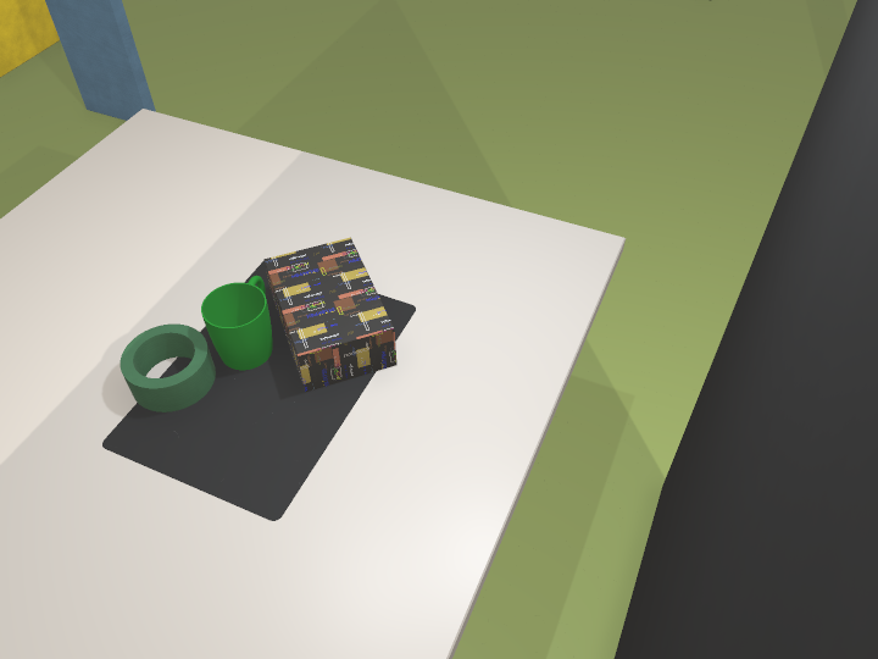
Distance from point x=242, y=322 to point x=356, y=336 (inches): 7.5
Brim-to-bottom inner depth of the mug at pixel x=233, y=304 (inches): 3.3
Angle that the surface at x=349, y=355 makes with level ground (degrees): 90
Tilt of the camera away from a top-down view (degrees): 43
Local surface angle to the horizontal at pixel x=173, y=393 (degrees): 90
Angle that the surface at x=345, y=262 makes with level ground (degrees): 0
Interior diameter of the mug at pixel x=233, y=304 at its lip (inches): 3.1
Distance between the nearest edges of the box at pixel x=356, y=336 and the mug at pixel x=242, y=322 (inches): 0.3
